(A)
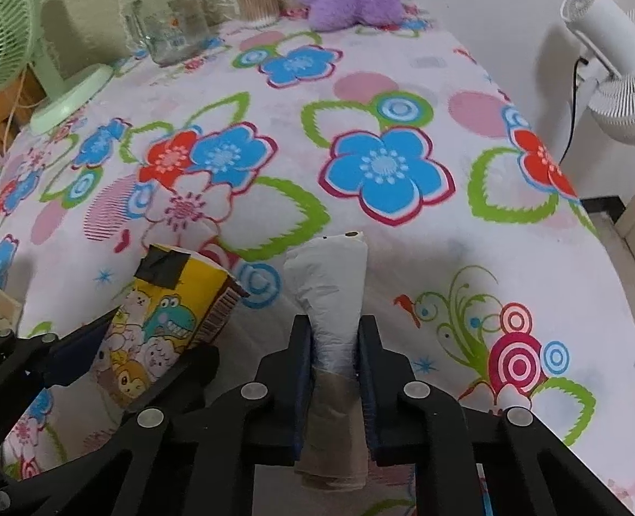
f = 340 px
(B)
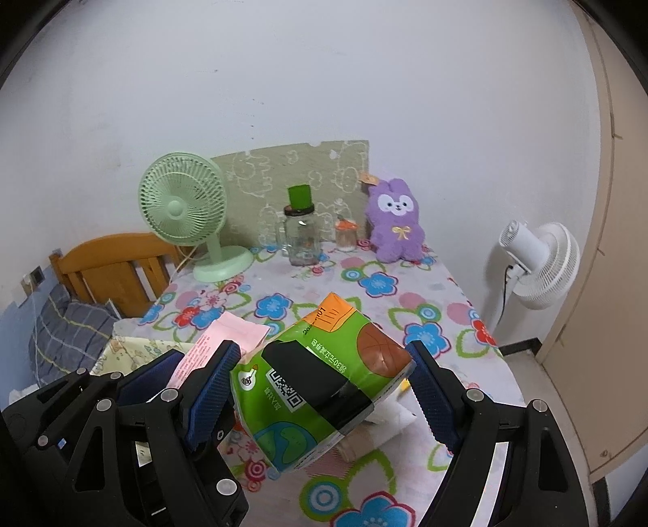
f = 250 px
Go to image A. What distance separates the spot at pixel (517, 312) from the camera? 13.8 cm
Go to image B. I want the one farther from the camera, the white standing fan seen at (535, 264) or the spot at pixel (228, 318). the white standing fan seen at (535, 264)
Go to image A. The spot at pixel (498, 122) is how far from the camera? 20.9 cm
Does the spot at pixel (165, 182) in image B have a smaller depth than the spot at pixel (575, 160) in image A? yes
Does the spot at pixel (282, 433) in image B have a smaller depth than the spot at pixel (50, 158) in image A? yes
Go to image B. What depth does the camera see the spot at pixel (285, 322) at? 43.6 cm
